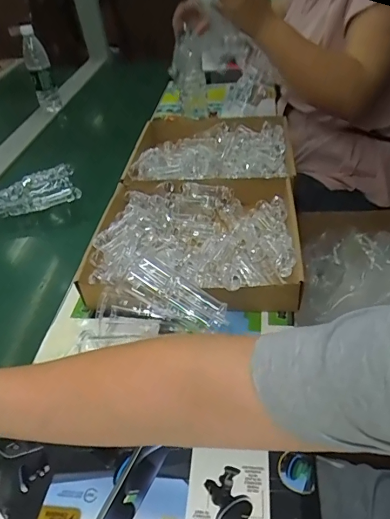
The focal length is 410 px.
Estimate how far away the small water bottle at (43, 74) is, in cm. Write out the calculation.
Edge pixels: (23, 24), (55, 113)
Real span ~ 28.6 cm
Span in pixels = sqrt((55 - 23)**2 + (113 - 24)**2) = 95 px
Distance from the camera = focal length * real span / span in pixels = 410 * 28.6 / 95 = 123.4 cm
